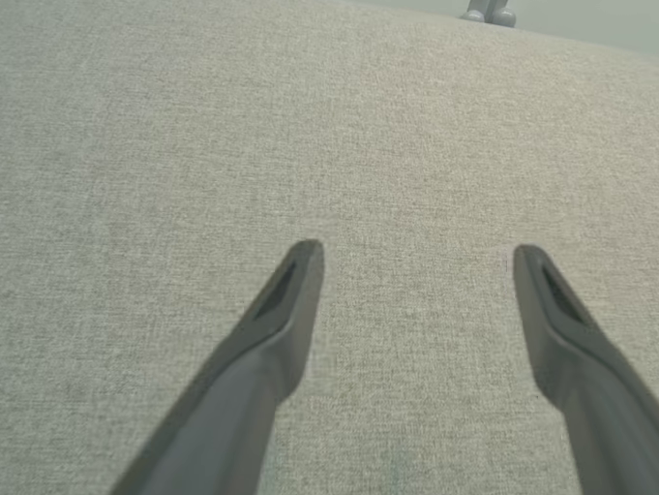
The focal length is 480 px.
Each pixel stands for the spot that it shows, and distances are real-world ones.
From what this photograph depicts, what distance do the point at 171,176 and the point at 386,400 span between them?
0.14m

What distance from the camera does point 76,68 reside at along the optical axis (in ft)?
0.92

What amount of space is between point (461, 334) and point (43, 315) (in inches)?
6.57

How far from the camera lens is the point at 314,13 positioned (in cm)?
34.6

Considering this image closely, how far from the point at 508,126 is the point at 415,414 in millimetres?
189

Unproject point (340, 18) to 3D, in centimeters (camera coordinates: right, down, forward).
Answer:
(0.8, -16.9, 34.5)

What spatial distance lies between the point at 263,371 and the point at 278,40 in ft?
0.94

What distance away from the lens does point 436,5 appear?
24.68 inches

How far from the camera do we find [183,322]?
0.646 feet

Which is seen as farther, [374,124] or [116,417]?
[374,124]

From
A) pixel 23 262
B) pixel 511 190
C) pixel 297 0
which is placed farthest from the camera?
pixel 297 0

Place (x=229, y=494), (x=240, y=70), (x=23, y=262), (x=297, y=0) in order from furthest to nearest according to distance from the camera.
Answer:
(x=297, y=0) → (x=240, y=70) → (x=23, y=262) → (x=229, y=494)

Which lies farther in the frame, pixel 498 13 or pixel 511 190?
pixel 498 13

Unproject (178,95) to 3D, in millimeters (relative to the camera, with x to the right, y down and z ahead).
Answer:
(-83, -85, 272)

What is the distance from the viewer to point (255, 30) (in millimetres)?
321

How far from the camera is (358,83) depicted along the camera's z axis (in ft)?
0.96

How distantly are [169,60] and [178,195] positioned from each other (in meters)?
0.11

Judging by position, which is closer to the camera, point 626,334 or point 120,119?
point 626,334

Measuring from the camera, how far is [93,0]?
0.33m

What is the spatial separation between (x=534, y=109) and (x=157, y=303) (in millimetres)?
253

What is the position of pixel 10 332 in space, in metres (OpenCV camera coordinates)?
(-0.119, 0.032, 0.192)

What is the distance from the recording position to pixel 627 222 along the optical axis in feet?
0.80

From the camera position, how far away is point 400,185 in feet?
0.80
